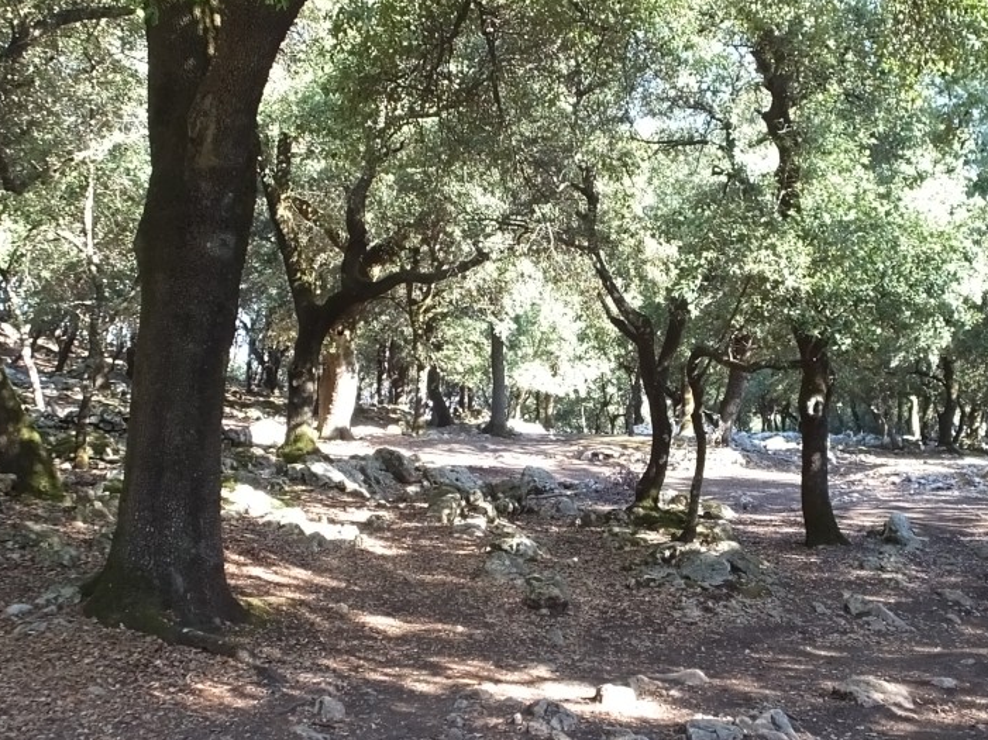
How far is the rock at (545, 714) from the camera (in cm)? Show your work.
Edge pixels: (519, 714), (576, 718)
True size ≈ 34.3 cm
Size in pixels = √((576 − 519)² + (718 − 714)²) = 57 px
Focal length ≈ 1020 px
Depth = focal length × true size ÷ size in pixels = 1020 × 34.3 ÷ 57 = 613.8 cm
